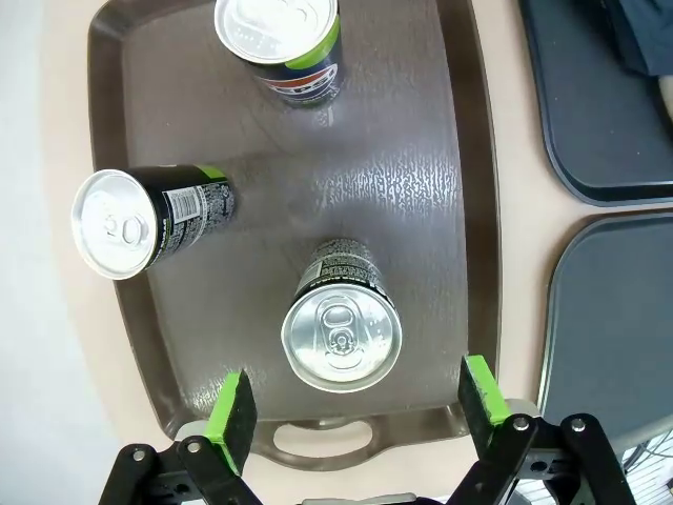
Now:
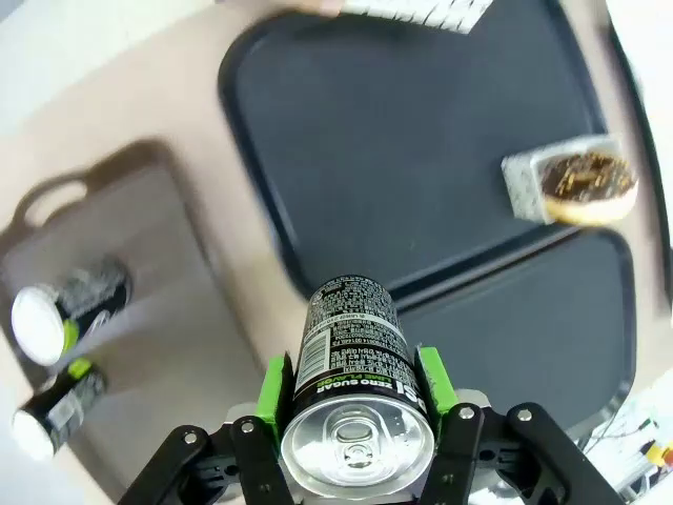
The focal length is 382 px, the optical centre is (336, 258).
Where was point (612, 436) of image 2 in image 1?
[661, 454]
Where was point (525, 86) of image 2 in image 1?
out of view
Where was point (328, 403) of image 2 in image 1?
moved
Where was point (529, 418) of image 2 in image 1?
on the gripper
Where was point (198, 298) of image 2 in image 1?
[430, 120]
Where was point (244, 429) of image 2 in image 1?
on the gripper
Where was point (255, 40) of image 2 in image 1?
out of view
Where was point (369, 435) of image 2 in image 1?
moved
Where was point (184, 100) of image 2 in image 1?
out of view
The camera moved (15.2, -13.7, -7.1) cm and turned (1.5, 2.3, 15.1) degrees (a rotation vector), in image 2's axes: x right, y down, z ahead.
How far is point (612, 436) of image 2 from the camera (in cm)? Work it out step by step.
Match in image 1: (661, 454)
Lens distortion: too large to triangulate
Estimated depth ~ 57.9 cm
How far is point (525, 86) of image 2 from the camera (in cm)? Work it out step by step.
Match in image 1: out of view, so can't triangulate
Estimated depth ~ 29.5 cm
